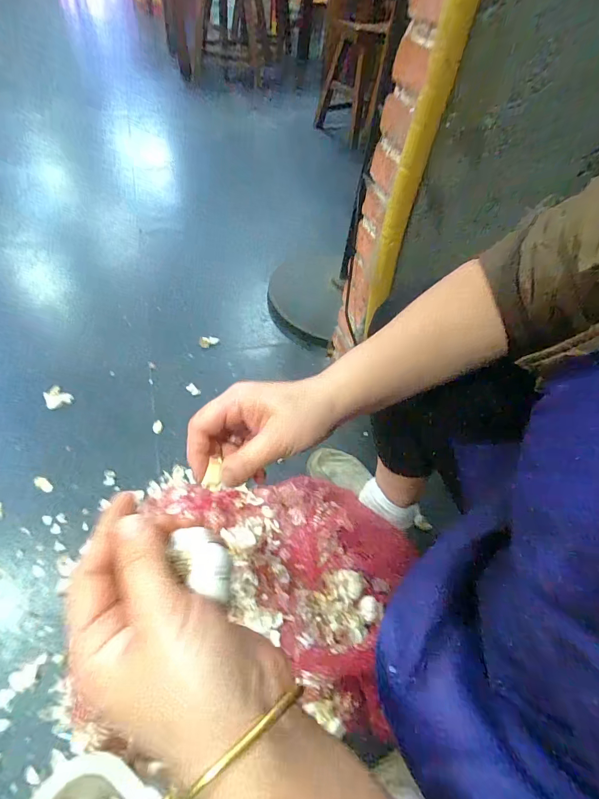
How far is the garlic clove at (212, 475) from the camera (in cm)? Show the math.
Edge pixels: (219, 457), (208, 489)
True size: about 2.5 cm
Apparent size = sqrt((219 - 208)^2 + (489 - 457)^2) = 34 px
Focal length: about 380 px
Depth = focal length * true size / apparent size = 380 * 2.5 / 34 = 27.9 cm
